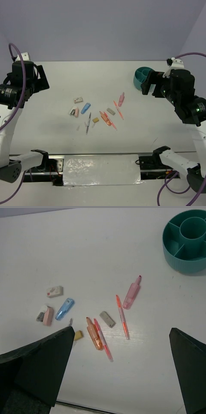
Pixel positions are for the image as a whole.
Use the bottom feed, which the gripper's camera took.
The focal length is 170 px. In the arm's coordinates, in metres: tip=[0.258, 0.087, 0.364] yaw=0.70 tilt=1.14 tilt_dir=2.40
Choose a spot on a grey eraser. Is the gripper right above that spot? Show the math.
Grey eraser: pixel (107, 318)
Going straight down, the gripper lands at: (158, 347)
Error right in the image ≈ -0.151 m
Error up in the image ≈ 0.085 m
Image right, in the arm's axes = (cos(yaw), sin(yaw)) = (cos(0.70), sin(0.70)) = (0.765, 0.644)
Image up, in the arm's axes = (-sin(yaw), cos(yaw)) = (-0.644, 0.765)
Move = error right × image right + error up × image up = -0.151 × (0.765, 0.644) + 0.085 × (-0.644, 0.765) = (-0.170, -0.032) m
Goal = tip + move = (0.258, 0.087) + (-0.170, -0.032) = (0.088, 0.055) m
Distance to move = √((-0.170)² + (-0.032)²) = 0.173 m
Lined up (within 0.02 m)? 0.173 ≥ 0.02, so no
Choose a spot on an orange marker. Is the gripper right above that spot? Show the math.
Orange marker: pixel (94, 334)
Going straight down, the gripper lands at: (158, 347)
Error right in the image ≈ -0.193 m
Error up in the image ≈ 0.037 m
Image right, in the arm's axes = (cos(yaw), sin(yaw)) = (cos(0.70), sin(0.70)) = (0.765, 0.644)
Image up, in the arm's axes = (-sin(yaw), cos(yaw)) = (-0.644, 0.765)
Move = error right × image right + error up × image up = -0.193 × (0.765, 0.644) + 0.037 × (-0.644, 0.765) = (-0.171, -0.096) m
Goal = tip + move = (0.258, 0.087) + (-0.171, -0.096) = (0.087, -0.009) m
Distance to move = √((-0.171)² + (-0.096)²) = 0.196 m
Lined up (within 0.02 m)? 0.196 ≥ 0.02, so no
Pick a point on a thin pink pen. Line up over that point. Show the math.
Thin pink pen: pixel (102, 337)
Going straight down, the gripper lands at: (158, 347)
Error right in the image ≈ -0.169 m
Error up in the image ≈ 0.030 m
Image right, in the arm's axes = (cos(yaw), sin(yaw)) = (cos(0.70), sin(0.70)) = (0.765, 0.644)
Image up, in the arm's axes = (-sin(yaw), cos(yaw)) = (-0.644, 0.765)
Move = error right × image right + error up × image up = -0.169 × (0.765, 0.644) + 0.030 × (-0.644, 0.765) = (-0.149, -0.086) m
Goal = tip + move = (0.258, 0.087) + (-0.149, -0.086) = (0.109, 0.001) m
Distance to move = √((-0.149)² + (-0.086)²) = 0.172 m
Lined up to begin with (within 0.02 m)? 0.172 ≥ 0.02, so no
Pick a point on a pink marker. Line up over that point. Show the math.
Pink marker: pixel (131, 294)
Going straight down, the gripper lands at: (158, 347)
Error right in the image ≈ -0.073 m
Error up in the image ≈ 0.157 m
Image right, in the arm's axes = (cos(yaw), sin(yaw)) = (cos(0.70), sin(0.70)) = (0.765, 0.644)
Image up, in the arm's axes = (-sin(yaw), cos(yaw)) = (-0.644, 0.765)
Move = error right × image right + error up × image up = -0.073 × (0.765, 0.644) + 0.157 × (-0.644, 0.765) = (-0.157, 0.073) m
Goal = tip + move = (0.258, 0.087) + (-0.157, 0.073) = (0.101, 0.160) m
Distance to move = √((-0.157)² + 0.073²) = 0.173 m
Lined up to begin with (within 0.02 m)? 0.173 ≥ 0.02, so no
